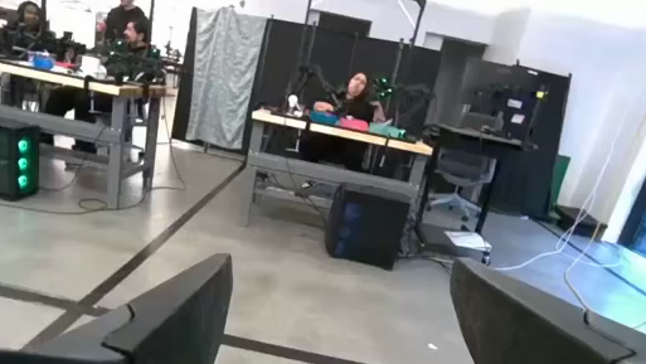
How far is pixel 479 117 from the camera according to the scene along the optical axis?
3167 mm

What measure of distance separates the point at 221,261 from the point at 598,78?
573.3 centimetres

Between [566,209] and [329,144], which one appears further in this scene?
[566,209]

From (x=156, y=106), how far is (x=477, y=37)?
3.834 metres

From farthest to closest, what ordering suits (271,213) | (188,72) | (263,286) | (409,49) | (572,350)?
(188,72), (409,49), (271,213), (263,286), (572,350)

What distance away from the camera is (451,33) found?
16.577ft

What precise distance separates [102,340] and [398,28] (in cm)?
514.8

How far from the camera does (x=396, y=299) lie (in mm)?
2406

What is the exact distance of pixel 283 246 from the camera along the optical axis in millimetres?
2797

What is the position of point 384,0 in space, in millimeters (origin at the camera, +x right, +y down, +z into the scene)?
(693, -2051, 4748)

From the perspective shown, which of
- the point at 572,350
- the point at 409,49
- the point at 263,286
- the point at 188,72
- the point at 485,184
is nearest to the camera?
the point at 572,350

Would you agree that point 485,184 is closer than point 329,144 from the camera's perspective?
No

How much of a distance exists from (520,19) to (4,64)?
16.465ft

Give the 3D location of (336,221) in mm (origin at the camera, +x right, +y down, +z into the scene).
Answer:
(90, 265, 2752)

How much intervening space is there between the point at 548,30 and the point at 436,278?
3538 mm

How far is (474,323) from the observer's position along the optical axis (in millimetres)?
94

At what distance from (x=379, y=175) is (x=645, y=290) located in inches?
98.30

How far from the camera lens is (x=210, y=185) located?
3767 mm

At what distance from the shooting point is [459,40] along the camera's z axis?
5.031 metres

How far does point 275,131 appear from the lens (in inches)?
121.84

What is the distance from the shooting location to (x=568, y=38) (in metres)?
4.753

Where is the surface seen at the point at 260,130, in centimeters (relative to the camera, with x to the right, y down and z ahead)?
(-45.3, -36.7, 292.1)
